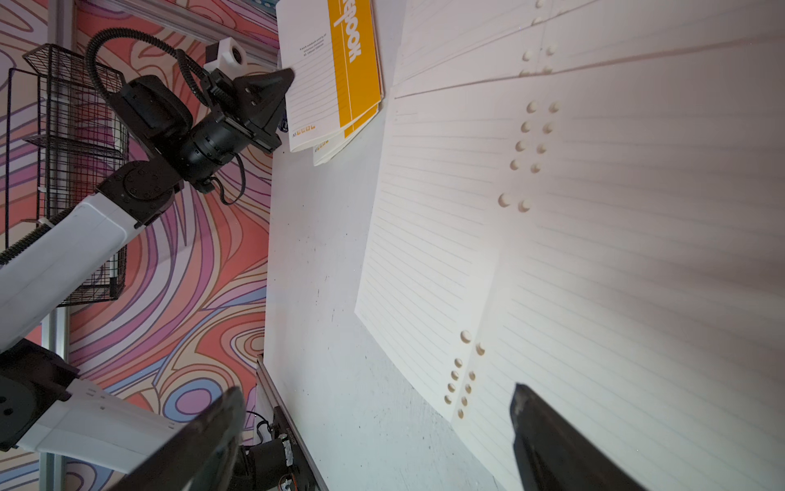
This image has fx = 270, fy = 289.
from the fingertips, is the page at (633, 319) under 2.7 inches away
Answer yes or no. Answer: No
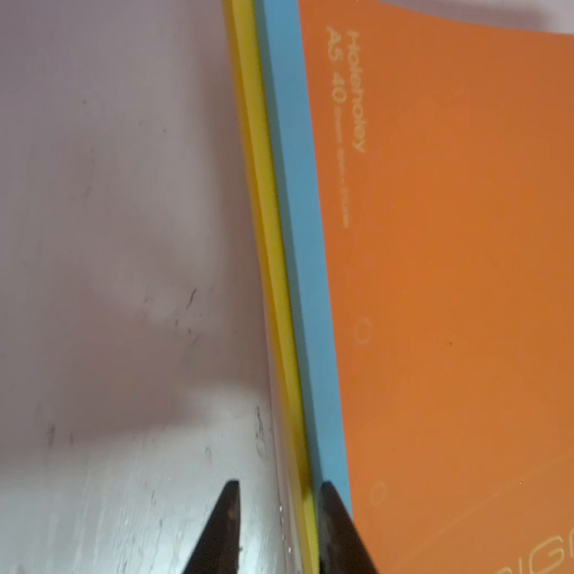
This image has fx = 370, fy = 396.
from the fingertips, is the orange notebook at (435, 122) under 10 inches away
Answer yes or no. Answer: Yes
